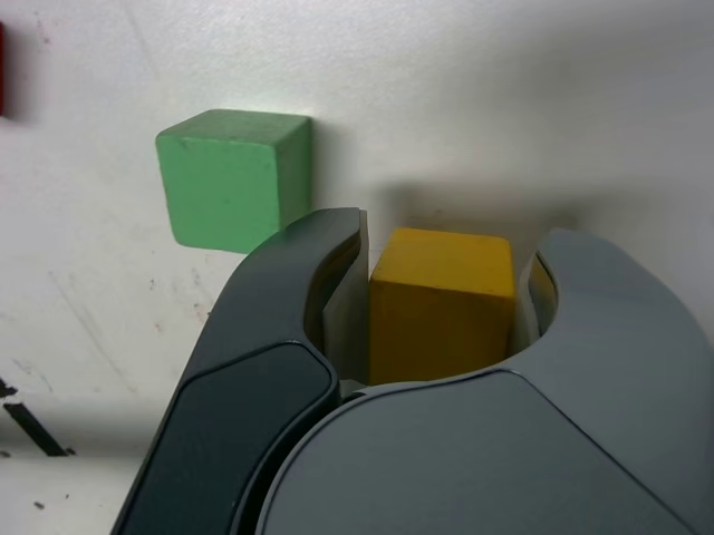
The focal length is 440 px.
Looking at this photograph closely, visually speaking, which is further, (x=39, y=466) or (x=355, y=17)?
(x=39, y=466)

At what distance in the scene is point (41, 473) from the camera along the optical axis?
0.34 meters

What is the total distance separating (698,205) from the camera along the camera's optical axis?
15.7 cm

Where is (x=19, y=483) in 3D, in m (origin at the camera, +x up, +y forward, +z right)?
(-0.178, 0.357, -0.276)

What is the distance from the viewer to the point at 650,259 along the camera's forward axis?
0.555ft

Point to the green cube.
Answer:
[233, 176]

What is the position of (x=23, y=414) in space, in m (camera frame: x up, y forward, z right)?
(-0.103, 0.303, -0.231)

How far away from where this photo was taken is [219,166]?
13.5 centimetres

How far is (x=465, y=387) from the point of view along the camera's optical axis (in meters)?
0.06

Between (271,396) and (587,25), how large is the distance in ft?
0.47

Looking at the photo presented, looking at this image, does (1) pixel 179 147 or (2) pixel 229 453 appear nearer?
(2) pixel 229 453

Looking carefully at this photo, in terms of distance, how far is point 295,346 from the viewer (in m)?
0.07

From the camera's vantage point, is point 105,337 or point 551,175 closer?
point 551,175

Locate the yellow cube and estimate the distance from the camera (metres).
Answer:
(442, 301), 0.113 metres

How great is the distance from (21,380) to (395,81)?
11.88 inches

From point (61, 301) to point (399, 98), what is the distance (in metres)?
0.21

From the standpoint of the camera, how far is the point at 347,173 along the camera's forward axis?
17.3 cm

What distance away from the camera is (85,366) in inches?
10.45

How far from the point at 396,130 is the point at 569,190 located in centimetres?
6.8
